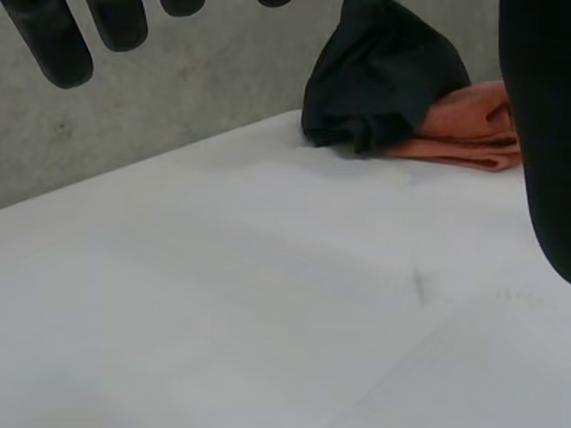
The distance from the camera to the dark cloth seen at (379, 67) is seventy-one centimetres.
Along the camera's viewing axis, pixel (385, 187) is sixty-one centimetres out.
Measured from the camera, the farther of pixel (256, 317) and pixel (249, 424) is pixel (256, 317).
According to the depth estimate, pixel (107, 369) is thirty-seven centimetres from the camera.
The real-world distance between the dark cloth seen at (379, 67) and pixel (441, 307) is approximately forty centimetres.
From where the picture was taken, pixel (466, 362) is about thirty-four centimetres away.
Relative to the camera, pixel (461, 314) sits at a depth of thirty-nine centimetres.
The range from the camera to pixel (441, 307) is forty centimetres.
